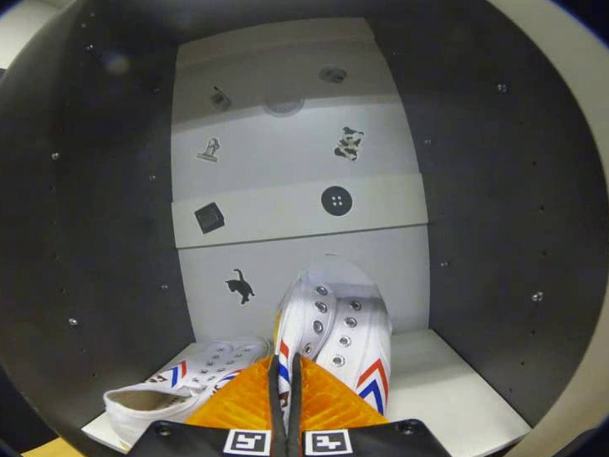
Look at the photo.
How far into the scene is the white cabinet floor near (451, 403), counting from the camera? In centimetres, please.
roughly 16.5 cm
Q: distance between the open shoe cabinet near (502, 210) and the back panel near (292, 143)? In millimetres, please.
roughly 267 mm
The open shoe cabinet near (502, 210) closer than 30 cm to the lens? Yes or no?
yes
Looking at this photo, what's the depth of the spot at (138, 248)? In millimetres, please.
roughly 276 mm
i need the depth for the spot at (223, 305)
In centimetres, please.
roughly 35.3 cm
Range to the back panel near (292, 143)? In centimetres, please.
roughly 34.9 cm
